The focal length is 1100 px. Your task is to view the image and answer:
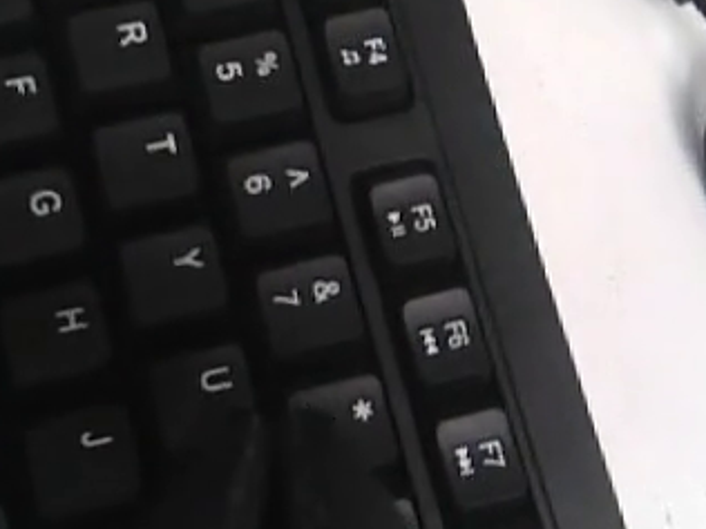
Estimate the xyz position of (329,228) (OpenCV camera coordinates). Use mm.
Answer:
(-4, -6, 171)

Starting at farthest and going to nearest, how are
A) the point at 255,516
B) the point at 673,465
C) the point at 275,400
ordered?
the point at 673,465, the point at 275,400, the point at 255,516

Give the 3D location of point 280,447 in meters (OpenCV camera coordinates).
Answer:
(-0.007, 0.017, 0.104)

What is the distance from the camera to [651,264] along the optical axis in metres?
0.204

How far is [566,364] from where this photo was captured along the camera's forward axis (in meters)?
0.174

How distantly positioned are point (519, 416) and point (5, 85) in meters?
0.094

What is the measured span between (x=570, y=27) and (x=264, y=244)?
0.262 feet

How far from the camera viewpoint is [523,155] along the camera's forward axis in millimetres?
204

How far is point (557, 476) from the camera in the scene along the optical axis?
0.560 ft

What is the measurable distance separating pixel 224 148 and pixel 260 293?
0.024m

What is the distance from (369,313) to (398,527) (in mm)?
81

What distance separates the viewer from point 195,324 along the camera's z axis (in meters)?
0.165

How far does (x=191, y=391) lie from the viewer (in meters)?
0.162

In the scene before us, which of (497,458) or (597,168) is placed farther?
(597,168)

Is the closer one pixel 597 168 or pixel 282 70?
pixel 282 70

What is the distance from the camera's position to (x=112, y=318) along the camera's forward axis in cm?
16.3

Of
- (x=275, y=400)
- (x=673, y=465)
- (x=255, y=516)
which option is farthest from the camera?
(x=673, y=465)

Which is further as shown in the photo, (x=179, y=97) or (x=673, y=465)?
(x=673, y=465)

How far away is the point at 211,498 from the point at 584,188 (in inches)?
5.07

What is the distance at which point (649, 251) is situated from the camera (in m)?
0.205

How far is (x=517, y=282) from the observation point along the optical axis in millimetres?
176

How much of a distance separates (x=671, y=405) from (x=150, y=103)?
0.105 metres

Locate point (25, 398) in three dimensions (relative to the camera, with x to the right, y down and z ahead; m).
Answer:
(-0.048, 0.020, 0.158)
